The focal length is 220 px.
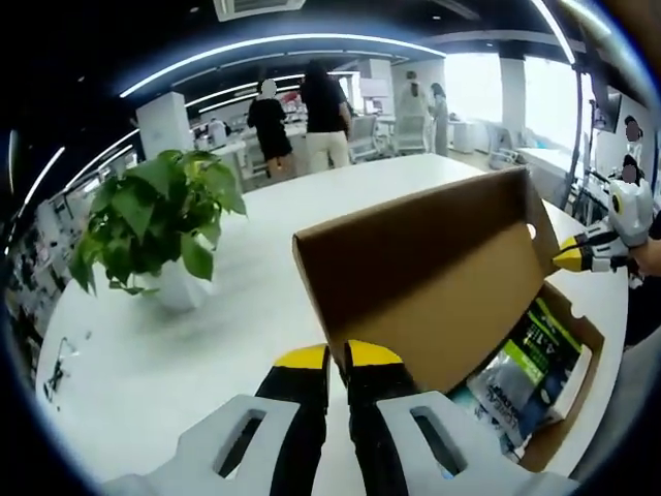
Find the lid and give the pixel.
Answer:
(434, 279)

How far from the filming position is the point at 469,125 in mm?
3457

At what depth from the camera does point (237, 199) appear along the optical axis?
0.392 m

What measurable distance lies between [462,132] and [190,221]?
16.437ft

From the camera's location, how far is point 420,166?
88.4cm

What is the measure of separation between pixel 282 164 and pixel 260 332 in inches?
99.53

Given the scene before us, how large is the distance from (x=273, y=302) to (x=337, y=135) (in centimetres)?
174.9

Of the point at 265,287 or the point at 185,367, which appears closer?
the point at 185,367

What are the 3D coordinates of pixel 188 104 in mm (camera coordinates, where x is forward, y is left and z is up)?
(3965, 4130, 3879)

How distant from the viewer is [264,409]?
5.2 centimetres

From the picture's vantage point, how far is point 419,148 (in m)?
2.674

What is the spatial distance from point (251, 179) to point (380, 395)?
309.3cm

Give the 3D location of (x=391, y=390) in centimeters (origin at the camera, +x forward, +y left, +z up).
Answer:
(6.4, -1.9, -5.1)

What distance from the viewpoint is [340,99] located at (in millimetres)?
1585

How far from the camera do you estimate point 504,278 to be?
0.577ft

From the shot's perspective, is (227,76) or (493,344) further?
(227,76)

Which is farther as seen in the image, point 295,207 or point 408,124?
point 408,124

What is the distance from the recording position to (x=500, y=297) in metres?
0.168
